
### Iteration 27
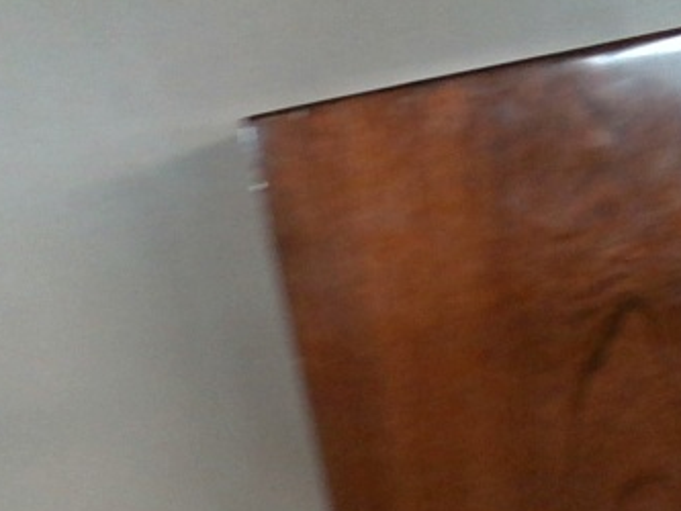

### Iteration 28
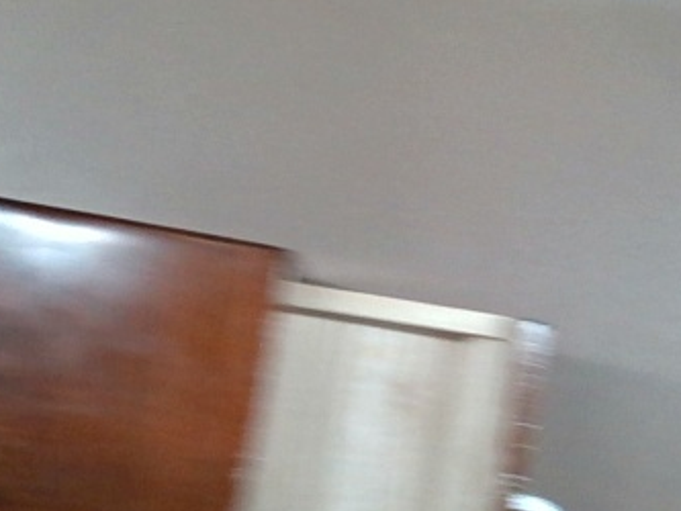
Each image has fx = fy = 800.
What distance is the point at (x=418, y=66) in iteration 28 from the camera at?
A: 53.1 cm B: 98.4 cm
A
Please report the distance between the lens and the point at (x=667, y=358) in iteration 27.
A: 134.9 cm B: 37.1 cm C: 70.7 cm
B

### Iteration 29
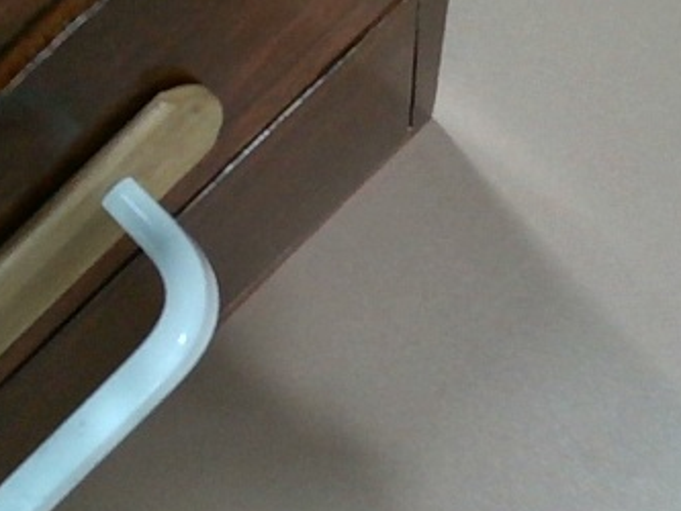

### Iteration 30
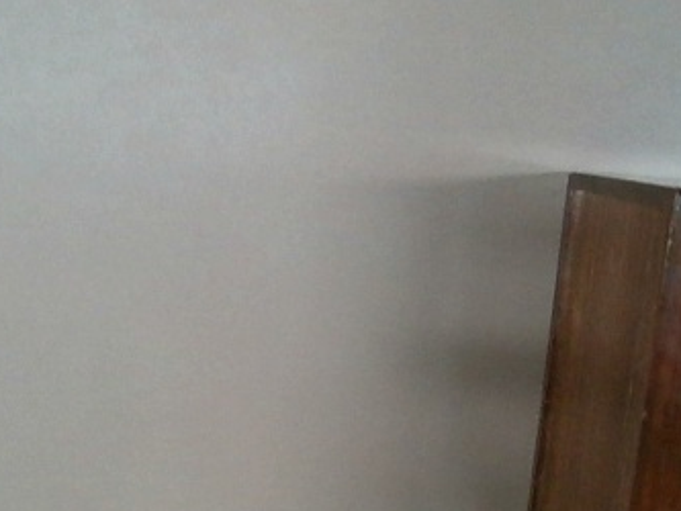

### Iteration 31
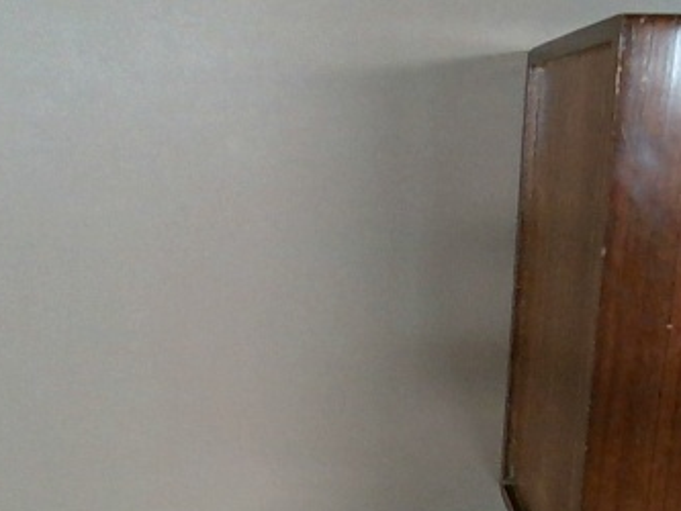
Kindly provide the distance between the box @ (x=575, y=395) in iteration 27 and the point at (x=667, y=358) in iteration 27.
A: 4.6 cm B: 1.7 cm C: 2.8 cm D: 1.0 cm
A
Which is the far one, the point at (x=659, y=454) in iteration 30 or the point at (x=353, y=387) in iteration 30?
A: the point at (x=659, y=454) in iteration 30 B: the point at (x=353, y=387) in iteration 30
B
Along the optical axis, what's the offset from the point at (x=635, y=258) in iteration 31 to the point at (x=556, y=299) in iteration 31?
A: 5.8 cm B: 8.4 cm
B
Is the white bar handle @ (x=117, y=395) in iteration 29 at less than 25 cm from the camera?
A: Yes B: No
A
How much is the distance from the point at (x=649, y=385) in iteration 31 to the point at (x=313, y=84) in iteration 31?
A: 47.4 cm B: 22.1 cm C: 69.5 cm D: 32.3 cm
D
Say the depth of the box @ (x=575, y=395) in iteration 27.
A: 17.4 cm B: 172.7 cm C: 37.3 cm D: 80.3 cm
C
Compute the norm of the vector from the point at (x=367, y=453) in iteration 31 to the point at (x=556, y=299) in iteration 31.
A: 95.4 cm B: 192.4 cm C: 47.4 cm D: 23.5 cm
D
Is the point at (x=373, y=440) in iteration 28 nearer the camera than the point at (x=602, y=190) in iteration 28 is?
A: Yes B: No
A
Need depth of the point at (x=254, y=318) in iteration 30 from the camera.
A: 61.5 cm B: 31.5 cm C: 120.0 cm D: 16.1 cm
A
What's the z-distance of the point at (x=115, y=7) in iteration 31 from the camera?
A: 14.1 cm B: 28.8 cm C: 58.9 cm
C
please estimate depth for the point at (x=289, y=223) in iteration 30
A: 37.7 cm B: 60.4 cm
B
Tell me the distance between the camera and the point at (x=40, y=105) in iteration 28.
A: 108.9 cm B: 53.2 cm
B
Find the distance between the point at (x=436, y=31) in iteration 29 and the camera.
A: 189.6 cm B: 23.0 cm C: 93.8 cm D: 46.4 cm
B
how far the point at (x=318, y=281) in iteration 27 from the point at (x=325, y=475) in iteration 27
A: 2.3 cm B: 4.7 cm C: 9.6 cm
C
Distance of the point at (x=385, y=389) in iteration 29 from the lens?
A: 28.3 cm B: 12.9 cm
A
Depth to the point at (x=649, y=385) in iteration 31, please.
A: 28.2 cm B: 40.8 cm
B
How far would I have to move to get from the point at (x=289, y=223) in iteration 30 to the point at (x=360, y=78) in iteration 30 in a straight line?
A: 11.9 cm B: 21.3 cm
A
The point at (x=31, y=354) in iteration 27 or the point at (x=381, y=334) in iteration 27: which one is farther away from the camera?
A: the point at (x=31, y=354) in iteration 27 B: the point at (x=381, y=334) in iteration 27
A
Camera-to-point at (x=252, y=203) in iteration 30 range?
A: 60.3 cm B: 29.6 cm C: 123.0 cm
A
